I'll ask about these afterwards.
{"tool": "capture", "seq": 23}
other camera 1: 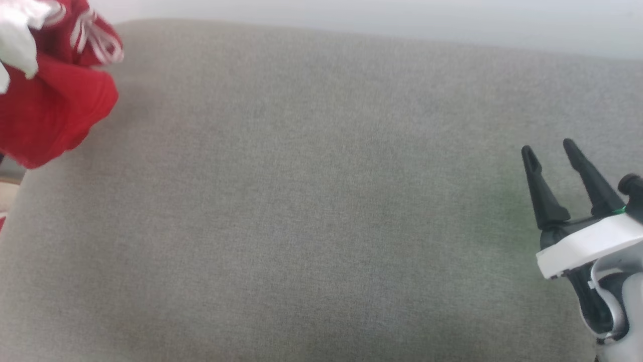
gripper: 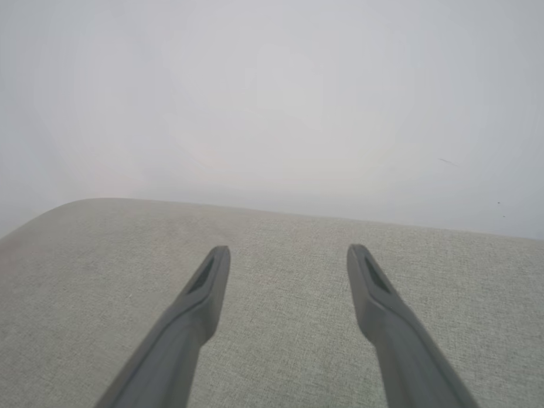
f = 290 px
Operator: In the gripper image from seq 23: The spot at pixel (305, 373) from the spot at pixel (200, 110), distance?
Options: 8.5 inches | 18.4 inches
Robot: 18.4 inches
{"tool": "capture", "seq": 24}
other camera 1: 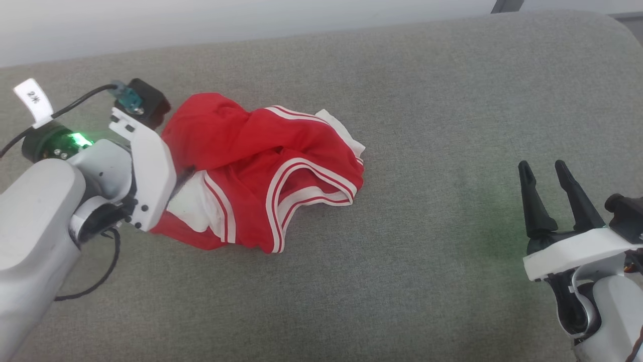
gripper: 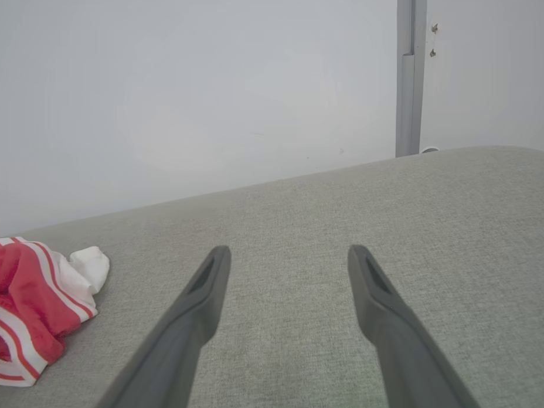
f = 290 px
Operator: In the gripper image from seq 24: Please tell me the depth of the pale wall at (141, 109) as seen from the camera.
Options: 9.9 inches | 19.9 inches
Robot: 19.9 inches
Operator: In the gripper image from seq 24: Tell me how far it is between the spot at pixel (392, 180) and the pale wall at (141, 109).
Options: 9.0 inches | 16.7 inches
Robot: 16.7 inches
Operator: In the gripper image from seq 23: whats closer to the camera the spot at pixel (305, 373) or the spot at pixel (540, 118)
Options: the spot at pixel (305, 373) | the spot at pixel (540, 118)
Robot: the spot at pixel (305, 373)
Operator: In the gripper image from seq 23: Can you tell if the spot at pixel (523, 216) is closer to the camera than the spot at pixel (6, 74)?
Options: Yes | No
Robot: Yes
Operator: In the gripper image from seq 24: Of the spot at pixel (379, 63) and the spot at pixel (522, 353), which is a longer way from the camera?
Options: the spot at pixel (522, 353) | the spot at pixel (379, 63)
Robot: the spot at pixel (379, 63)
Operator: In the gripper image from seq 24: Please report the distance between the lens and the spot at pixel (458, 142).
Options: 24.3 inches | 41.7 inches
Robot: 24.3 inches
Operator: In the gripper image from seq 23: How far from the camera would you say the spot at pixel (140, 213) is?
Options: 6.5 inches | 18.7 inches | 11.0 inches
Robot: 18.7 inches
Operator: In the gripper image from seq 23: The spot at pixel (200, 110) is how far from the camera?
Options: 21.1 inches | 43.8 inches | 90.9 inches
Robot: 21.1 inches
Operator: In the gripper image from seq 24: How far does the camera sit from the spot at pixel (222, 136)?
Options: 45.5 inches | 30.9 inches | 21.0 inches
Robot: 21.0 inches
